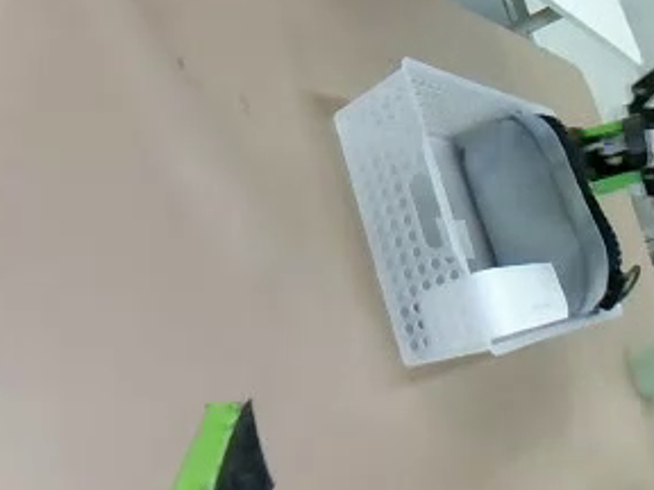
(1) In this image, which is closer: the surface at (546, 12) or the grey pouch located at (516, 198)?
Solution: the grey pouch located at (516, 198)
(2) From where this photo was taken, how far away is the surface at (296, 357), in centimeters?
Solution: about 48.9 centimeters
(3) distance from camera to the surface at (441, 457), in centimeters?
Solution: about 56.6 centimeters
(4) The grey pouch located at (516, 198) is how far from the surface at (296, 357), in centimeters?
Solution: about 30.3 centimeters
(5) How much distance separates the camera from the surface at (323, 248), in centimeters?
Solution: about 54.3 centimeters
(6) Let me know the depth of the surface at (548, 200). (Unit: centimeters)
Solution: about 69.4 centimeters
